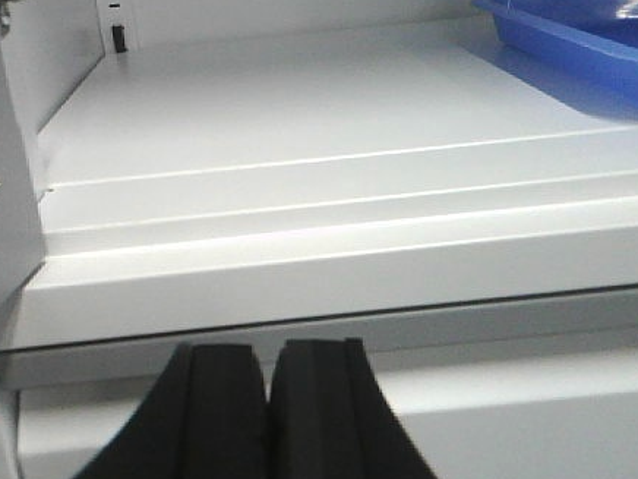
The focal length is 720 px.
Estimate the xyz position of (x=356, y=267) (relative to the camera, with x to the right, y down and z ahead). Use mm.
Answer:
(13, 10, 258)

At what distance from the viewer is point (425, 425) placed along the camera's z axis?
0.28m

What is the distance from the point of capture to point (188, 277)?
0.25 m

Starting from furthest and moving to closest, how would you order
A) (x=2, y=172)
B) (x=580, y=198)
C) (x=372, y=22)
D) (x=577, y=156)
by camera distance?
(x=372, y=22) > (x=577, y=156) > (x=580, y=198) > (x=2, y=172)

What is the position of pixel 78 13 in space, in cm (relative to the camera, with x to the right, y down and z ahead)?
(-18.6, -17.5, 54.3)

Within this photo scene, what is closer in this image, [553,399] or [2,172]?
[2,172]

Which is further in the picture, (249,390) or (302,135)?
(302,135)

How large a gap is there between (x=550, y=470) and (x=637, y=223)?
10.2cm

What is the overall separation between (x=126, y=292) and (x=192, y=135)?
0.499 ft

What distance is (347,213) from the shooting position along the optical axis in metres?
0.28

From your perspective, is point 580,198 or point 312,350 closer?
point 312,350

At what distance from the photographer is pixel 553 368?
286mm

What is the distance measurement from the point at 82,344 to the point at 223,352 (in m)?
0.17

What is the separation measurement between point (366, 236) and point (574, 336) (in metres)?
0.09

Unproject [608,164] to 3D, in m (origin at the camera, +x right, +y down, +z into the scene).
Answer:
(0.114, -0.030, 0.297)

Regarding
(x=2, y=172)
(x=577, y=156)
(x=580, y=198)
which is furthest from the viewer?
(x=577, y=156)

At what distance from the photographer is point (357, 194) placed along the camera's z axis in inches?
11.33

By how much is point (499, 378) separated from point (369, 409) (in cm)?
20.2

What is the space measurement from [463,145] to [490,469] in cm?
13.9

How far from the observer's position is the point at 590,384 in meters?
0.28

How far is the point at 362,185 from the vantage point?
29.6 centimetres

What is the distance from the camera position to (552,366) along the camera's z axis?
0.29m

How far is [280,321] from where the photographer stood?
0.27m
